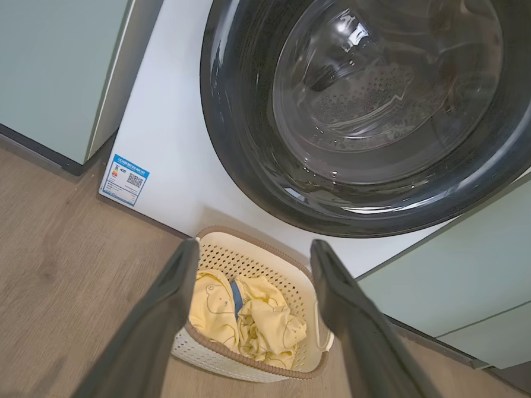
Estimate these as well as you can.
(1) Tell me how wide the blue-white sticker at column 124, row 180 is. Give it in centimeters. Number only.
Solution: 7.0
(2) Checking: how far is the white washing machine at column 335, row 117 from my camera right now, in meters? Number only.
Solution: 0.463
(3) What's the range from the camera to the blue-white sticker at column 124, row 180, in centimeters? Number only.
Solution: 56.6
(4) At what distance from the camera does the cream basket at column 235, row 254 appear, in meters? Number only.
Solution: 0.608
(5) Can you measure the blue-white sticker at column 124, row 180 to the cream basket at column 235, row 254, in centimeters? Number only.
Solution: 26.5
